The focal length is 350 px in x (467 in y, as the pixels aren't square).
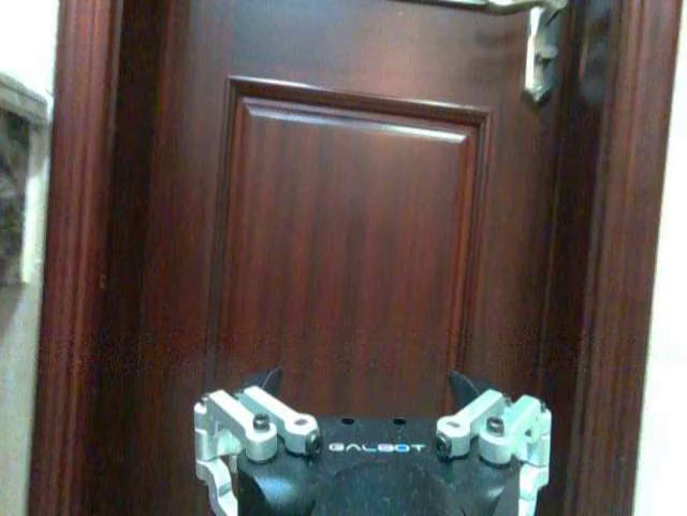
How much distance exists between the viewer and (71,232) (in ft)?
1.548

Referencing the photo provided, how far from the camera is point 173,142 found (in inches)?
22.63

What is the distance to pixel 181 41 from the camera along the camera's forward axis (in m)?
0.575

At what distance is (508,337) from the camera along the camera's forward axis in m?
0.573

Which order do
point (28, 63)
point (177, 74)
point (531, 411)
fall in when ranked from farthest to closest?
1. point (177, 74)
2. point (28, 63)
3. point (531, 411)

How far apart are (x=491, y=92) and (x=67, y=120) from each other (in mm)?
627

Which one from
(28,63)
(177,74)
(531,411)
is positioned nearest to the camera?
(531,411)

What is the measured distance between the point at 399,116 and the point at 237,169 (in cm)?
27.5

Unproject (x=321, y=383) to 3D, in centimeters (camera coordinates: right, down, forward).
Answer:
(-5.0, 15.1, 57.9)

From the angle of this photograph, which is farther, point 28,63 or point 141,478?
point 141,478

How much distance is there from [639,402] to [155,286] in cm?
71.5

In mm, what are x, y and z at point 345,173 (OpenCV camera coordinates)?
(-11, -108, 576)

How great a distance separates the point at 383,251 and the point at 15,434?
0.572 meters

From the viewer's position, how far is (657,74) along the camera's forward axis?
1.489ft

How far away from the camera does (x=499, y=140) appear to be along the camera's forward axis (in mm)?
572

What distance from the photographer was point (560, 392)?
50.8 cm

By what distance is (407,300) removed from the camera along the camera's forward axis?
577mm

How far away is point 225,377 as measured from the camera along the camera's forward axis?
1.889ft

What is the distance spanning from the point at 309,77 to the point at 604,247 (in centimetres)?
47.2

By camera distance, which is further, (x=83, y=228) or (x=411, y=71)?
(x=411, y=71)

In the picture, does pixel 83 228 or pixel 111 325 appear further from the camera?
pixel 111 325

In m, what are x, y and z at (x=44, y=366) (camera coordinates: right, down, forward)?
(-0.420, 0.107, 0.471)

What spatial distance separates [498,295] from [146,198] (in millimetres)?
585
